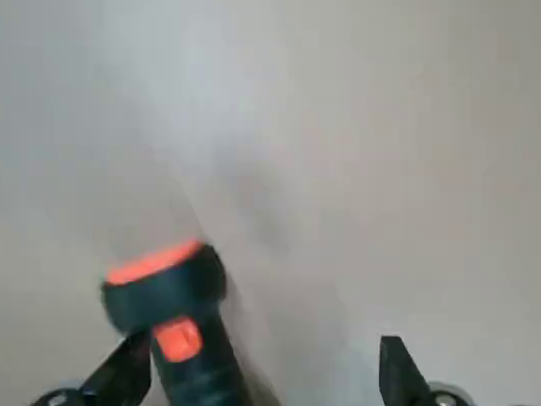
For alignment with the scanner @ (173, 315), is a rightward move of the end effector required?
no
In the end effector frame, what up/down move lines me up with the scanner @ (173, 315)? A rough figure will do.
up 1 cm
